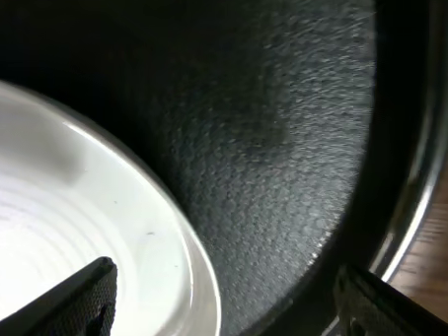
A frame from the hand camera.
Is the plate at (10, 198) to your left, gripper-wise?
Yes
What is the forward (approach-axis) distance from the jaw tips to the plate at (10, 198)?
30 mm
